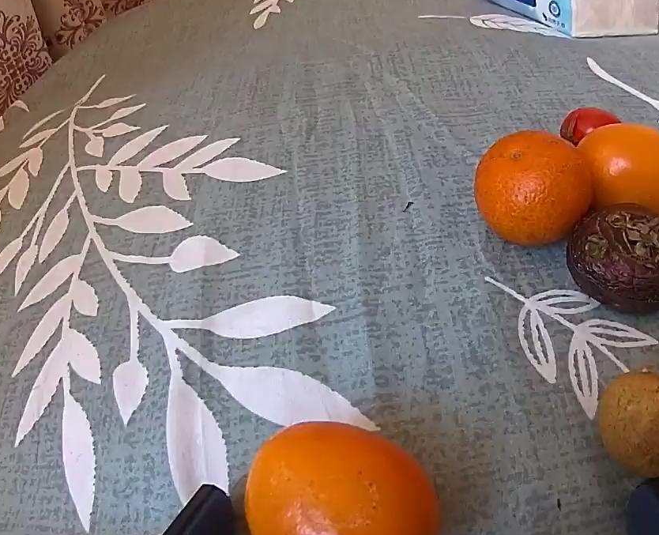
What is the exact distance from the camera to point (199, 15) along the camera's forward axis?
414 mm

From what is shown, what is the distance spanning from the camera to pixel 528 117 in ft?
0.69

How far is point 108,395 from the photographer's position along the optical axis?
0.14 metres

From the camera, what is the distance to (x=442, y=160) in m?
0.19

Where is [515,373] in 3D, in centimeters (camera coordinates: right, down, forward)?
(4.9, 2.8, 12.0)

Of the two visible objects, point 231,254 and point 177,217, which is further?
point 177,217

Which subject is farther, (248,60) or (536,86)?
(248,60)

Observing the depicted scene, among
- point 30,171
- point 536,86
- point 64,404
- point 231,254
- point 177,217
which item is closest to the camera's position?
point 64,404

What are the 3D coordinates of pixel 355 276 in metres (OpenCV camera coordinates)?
(0.008, 0.003, 0.156)

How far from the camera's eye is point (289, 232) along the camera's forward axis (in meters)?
0.18

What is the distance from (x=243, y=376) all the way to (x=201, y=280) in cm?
4.6

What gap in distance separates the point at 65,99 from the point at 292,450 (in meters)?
0.38

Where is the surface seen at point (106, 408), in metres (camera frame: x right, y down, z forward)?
(-0.072, 0.040, 0.138)

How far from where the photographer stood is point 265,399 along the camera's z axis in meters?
0.13

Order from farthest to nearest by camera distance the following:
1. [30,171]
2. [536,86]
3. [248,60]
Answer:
[248,60], [30,171], [536,86]

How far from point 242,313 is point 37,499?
0.09m

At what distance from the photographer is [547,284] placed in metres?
0.14

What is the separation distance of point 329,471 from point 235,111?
0.714 ft

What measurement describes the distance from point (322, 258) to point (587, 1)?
0.856 feet

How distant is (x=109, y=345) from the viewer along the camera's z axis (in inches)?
6.14

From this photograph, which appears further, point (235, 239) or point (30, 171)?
point (30, 171)

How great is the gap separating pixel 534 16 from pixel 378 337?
29.6cm

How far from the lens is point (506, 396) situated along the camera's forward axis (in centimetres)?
11.6
